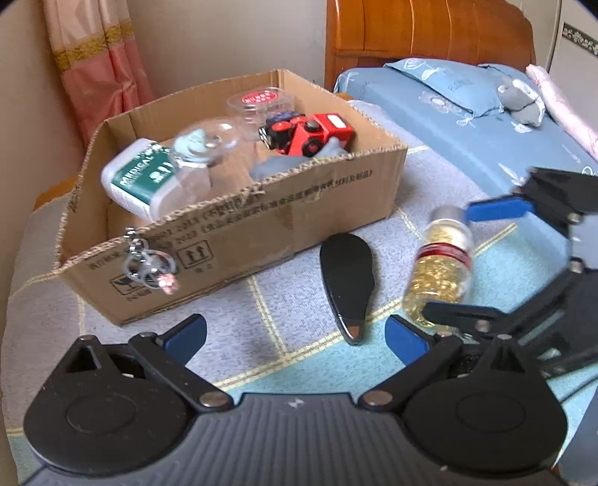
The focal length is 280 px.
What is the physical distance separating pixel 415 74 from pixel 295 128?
86.3 cm

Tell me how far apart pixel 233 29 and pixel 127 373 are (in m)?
1.116

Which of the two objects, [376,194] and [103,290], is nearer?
[103,290]

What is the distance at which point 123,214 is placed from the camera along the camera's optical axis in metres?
0.226

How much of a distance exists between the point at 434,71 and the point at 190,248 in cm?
102.1

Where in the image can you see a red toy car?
(310, 135)

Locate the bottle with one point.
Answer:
[443,265]

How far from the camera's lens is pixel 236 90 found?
0.319 metres

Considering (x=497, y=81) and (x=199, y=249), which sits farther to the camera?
(x=497, y=81)

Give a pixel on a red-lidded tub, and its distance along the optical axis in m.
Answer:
(262, 101), 0.287 m

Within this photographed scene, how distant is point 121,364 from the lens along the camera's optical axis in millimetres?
81

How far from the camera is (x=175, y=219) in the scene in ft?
0.452

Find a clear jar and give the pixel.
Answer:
(204, 150)

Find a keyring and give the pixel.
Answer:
(150, 262)

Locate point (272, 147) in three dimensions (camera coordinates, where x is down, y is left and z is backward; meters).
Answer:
(-0.104, 0.023, -0.267)

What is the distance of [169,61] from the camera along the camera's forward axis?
765 mm

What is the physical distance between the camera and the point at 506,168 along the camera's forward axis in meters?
0.503

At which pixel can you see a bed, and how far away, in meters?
[467,123], 0.629 meters

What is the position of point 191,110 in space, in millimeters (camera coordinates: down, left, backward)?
(-181, 135, -310)

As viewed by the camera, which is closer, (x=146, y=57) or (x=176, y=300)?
(x=176, y=300)

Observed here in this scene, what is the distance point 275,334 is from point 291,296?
0.031m

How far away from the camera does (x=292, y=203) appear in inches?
6.72

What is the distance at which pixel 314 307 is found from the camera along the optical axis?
0.193 m
